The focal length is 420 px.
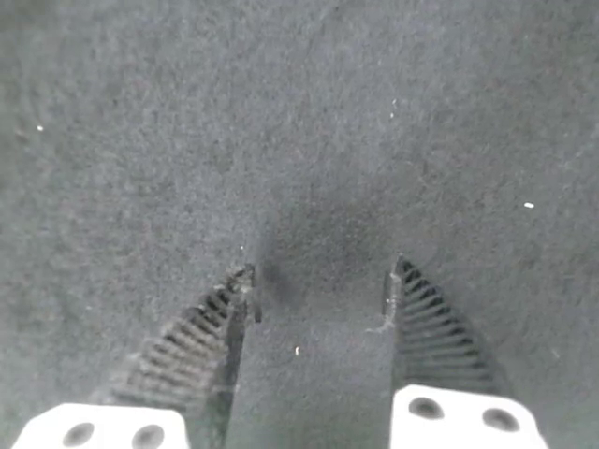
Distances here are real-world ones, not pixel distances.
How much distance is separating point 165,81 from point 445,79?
7.6cm

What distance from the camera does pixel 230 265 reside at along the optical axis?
126mm

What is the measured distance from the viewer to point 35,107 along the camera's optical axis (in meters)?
0.110

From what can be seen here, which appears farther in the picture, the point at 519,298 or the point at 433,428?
the point at 519,298

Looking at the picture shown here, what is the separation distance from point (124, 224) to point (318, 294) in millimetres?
61

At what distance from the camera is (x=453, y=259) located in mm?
132

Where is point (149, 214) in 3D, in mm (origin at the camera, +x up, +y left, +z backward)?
(1, 41, -120)

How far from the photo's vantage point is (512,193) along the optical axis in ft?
0.418

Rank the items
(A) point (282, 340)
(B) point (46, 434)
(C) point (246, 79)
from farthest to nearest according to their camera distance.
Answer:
(A) point (282, 340) > (C) point (246, 79) > (B) point (46, 434)

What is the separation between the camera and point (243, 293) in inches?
4.28

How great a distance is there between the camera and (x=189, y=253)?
12.4 cm

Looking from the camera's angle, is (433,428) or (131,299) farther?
(131,299)

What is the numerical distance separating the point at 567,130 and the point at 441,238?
0.047m

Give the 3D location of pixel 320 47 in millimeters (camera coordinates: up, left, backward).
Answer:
(45, -7, -112)

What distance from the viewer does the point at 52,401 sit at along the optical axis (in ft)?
0.433

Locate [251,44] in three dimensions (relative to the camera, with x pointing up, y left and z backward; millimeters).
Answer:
(45, 11, -111)

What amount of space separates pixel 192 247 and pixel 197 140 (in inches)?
1.21

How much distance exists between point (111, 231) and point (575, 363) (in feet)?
0.514

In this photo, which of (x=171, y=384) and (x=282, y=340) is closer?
(x=171, y=384)

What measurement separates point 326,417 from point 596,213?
0.108m

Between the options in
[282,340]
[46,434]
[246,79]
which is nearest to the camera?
[46,434]

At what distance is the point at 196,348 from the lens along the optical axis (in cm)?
9.2

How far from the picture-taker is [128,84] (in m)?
0.111
